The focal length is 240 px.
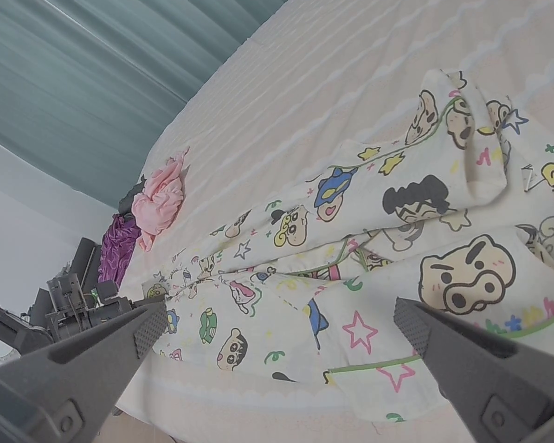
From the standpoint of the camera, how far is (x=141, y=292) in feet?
1.75

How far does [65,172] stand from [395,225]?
2835mm

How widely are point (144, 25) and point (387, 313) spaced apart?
1805 millimetres

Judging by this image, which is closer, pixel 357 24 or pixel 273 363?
pixel 273 363

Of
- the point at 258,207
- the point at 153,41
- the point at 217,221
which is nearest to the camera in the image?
the point at 258,207

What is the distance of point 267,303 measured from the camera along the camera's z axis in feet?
0.76

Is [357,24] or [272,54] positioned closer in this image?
[357,24]

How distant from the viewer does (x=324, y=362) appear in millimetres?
164

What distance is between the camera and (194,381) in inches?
10.68

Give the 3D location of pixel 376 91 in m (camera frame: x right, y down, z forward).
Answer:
(0.121, -0.154, 0.250)

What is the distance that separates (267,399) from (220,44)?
1.70 metres

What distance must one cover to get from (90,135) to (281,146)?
2.14 metres

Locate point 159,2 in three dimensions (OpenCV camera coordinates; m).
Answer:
(-0.713, -1.277, 0.973)

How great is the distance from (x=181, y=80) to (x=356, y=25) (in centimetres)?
148.6

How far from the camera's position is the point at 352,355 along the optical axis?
0.481ft

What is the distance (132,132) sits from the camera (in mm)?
1695

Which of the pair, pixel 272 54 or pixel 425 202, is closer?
pixel 425 202

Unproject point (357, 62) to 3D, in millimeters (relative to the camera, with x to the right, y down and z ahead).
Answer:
(120, -228, 294)

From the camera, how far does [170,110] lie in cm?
159.0

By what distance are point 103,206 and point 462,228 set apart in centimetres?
296.6

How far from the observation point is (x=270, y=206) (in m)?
0.29

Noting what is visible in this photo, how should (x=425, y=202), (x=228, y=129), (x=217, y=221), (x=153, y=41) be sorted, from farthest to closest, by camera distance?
(x=153, y=41) > (x=228, y=129) > (x=217, y=221) > (x=425, y=202)

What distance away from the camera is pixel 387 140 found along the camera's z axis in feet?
0.72
